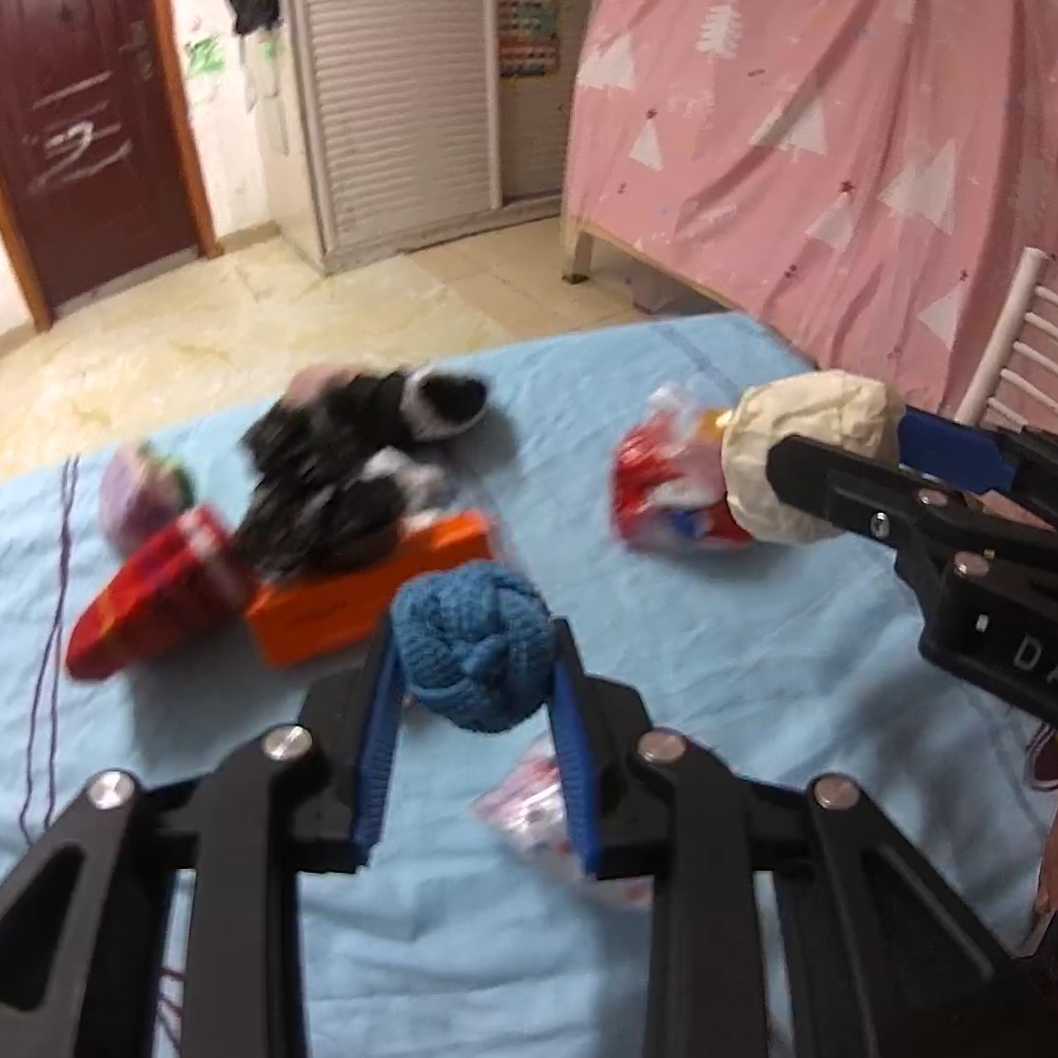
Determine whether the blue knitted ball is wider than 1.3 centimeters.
yes
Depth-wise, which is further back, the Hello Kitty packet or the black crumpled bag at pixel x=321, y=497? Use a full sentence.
Of the two, the Hello Kitty packet and the black crumpled bag at pixel x=321, y=497, the farther is the black crumpled bag.
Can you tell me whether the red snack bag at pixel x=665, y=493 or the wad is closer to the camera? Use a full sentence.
Out of the red snack bag at pixel x=665, y=493 and the wad, closest to the camera is the wad.
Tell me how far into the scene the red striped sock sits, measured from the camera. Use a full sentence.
The z-distance from the camera to the red striped sock is 17.3 centimeters.
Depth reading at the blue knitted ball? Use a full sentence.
The camera is separated from the blue knitted ball by 10.2 centimeters.
